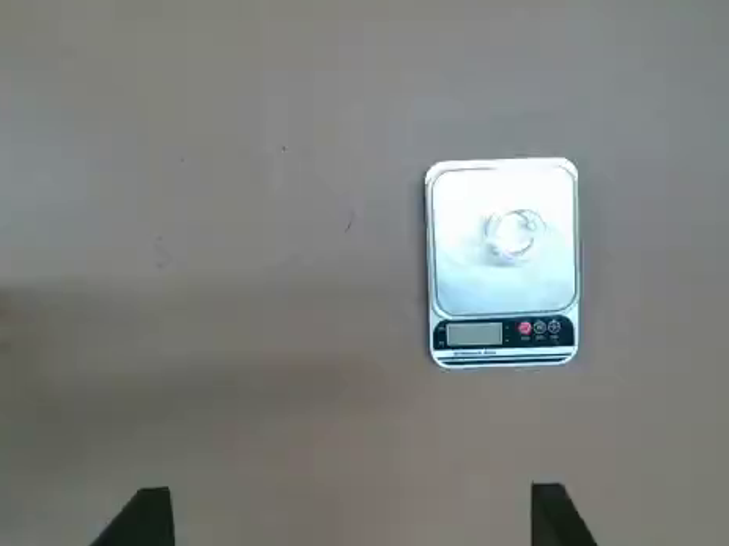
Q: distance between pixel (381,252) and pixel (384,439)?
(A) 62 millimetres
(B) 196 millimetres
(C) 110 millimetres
(B)
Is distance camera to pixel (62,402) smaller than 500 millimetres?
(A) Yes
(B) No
(B)
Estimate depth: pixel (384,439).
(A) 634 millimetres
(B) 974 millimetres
(A)
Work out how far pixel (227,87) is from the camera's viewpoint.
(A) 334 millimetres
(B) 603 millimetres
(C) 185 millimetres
(B)
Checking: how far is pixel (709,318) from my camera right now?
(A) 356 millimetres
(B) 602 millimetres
(B)
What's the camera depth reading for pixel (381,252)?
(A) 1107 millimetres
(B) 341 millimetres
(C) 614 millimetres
(C)
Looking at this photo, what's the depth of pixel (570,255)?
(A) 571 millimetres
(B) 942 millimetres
(A)
